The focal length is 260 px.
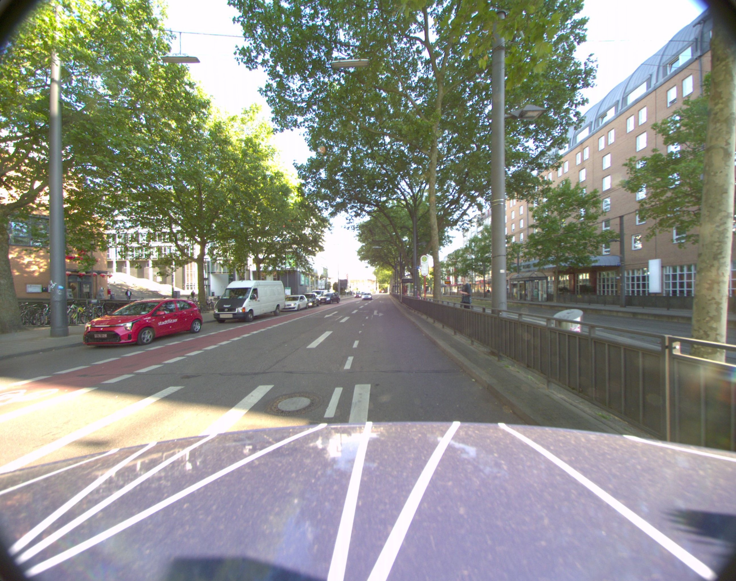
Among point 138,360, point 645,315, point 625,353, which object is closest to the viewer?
point 625,353

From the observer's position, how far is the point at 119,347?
772cm

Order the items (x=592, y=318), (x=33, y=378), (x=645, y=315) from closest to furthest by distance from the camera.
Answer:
(x=33, y=378), (x=645, y=315), (x=592, y=318)

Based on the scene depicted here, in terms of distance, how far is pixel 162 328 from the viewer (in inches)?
357

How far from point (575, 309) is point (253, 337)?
66.8 feet

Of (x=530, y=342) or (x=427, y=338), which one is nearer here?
(x=530, y=342)

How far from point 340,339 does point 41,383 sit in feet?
22.6

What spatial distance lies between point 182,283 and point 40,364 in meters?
65.4

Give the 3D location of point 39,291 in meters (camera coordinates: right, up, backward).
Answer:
(-35.01, 0.24, -27.40)

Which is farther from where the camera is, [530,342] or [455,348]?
[455,348]

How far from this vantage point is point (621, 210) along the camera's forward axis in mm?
31181

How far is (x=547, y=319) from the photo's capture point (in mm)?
14517

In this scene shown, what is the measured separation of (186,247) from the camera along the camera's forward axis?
24523 mm

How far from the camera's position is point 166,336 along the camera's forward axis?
925 centimetres

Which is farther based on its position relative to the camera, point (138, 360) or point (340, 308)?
point (340, 308)

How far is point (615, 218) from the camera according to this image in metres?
32.0

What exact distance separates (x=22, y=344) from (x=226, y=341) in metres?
6.32

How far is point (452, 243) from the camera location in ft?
139

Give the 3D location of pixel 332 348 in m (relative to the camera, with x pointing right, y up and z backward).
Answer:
(-1.09, -1.65, -7.70)

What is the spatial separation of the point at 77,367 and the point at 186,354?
2.27 meters

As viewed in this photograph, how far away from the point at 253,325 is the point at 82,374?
8.07m

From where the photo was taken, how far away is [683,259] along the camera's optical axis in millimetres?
24885

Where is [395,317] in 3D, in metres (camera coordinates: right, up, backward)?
(1.64, -1.49, -15.87)
